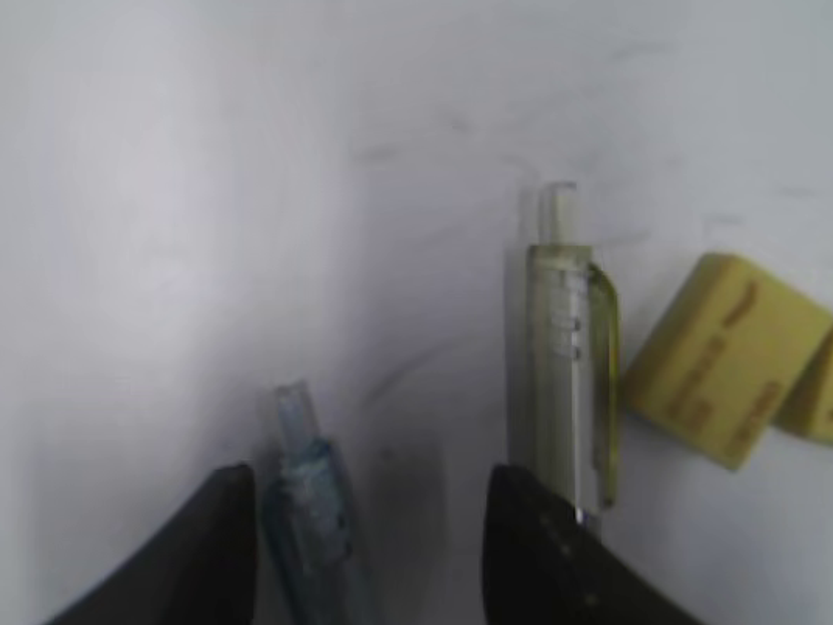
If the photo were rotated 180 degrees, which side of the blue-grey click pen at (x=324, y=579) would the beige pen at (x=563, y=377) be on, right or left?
Left

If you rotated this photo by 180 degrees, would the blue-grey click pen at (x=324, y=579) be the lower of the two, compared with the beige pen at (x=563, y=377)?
No

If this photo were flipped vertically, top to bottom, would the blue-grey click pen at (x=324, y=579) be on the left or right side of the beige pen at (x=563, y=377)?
Left

